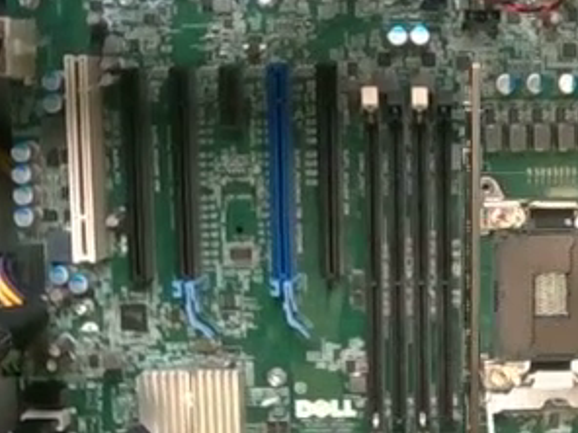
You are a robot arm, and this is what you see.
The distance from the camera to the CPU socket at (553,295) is 327 mm.
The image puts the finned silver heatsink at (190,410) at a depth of 349 mm.
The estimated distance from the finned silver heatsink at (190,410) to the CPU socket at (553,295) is 167 mm.
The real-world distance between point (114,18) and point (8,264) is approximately 110 mm.
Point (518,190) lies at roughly 325 mm from the camera.
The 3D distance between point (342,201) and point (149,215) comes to 83 mm.
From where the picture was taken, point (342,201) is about 334 mm away.
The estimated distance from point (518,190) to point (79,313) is 199 mm.
